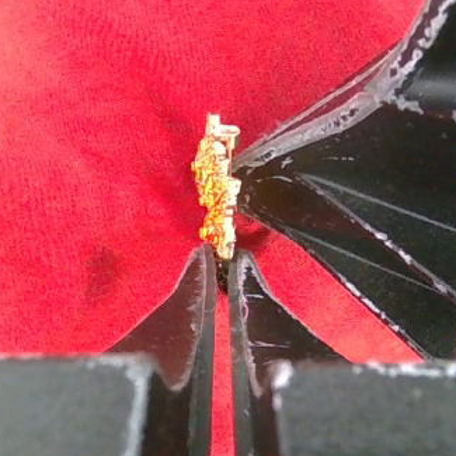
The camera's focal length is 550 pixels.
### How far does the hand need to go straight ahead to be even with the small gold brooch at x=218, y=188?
1.3 cm

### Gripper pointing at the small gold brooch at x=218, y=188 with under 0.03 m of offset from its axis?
Yes

